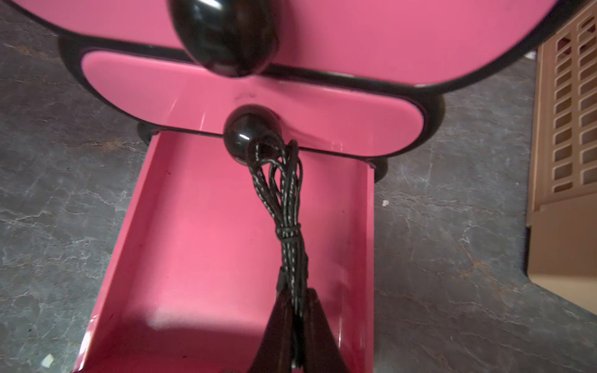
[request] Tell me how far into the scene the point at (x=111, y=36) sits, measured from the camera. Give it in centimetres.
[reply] 8.3 cm from the camera.
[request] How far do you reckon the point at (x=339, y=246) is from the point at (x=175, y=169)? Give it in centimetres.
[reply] approx 15.0 cm
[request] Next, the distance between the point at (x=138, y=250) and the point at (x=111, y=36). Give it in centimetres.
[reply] approx 12.8 cm
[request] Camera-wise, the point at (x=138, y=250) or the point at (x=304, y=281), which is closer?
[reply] The point at (x=304, y=281) is in front.
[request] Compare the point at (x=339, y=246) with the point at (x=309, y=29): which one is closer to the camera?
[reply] Closer: the point at (x=309, y=29)
